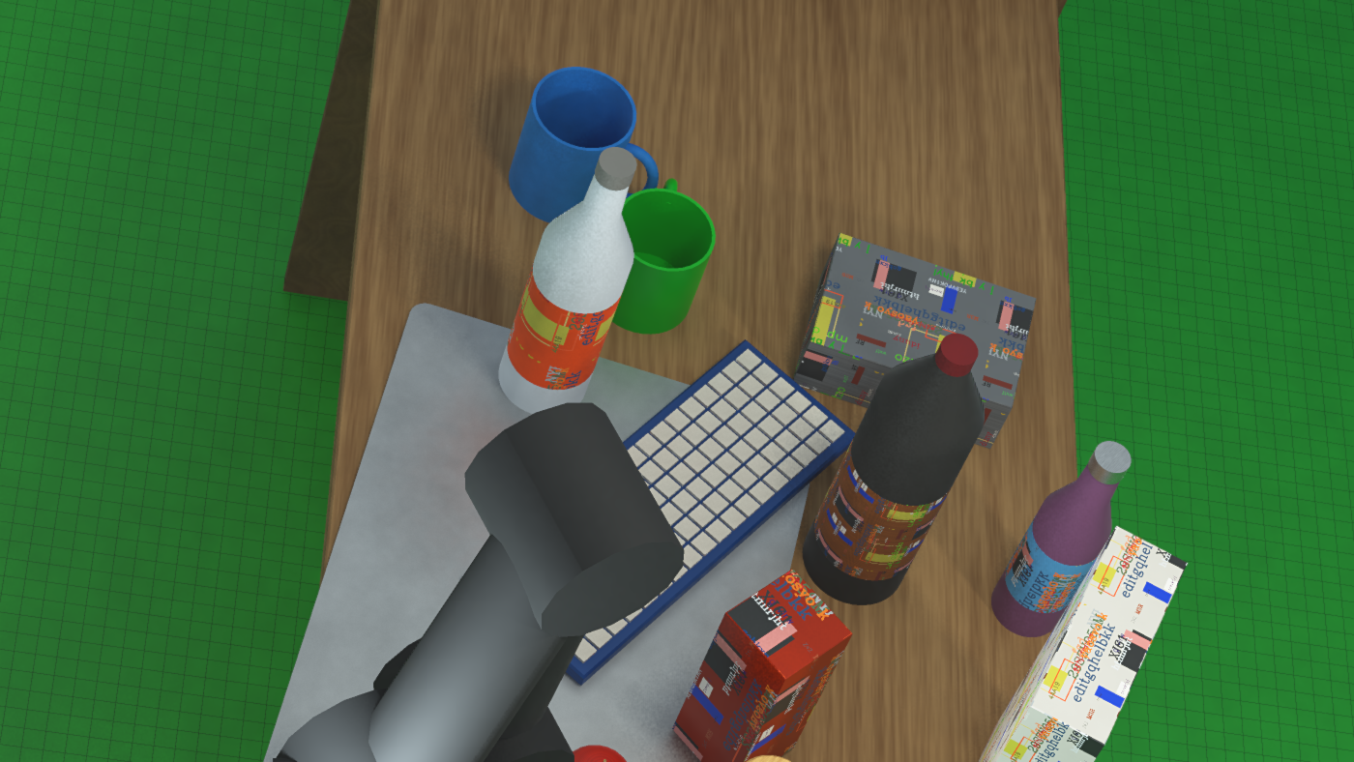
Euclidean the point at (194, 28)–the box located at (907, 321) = 1.24 metres
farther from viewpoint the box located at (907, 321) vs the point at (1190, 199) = the point at (1190, 199)
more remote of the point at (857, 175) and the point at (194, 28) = the point at (194, 28)
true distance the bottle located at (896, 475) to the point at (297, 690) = 0.50 metres
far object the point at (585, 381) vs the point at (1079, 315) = the point at (1079, 315)
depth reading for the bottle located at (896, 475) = 2.89 metres
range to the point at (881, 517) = 2.94 metres
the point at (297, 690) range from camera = 2.88 metres
